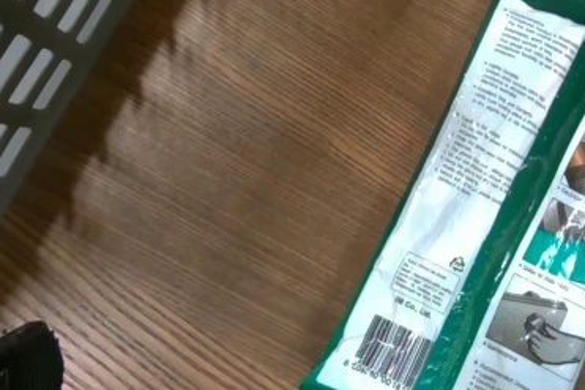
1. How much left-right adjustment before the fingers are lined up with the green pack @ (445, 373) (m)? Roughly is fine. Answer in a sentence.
The sideways correction needed to align the end effector with the green pack @ (445, 373) is 0.06m to the right.
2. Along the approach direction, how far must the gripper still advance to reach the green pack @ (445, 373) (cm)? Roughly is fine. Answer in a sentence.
Measured along the approach axis, the fingertips are short of the green pack @ (445, 373) by 13cm.
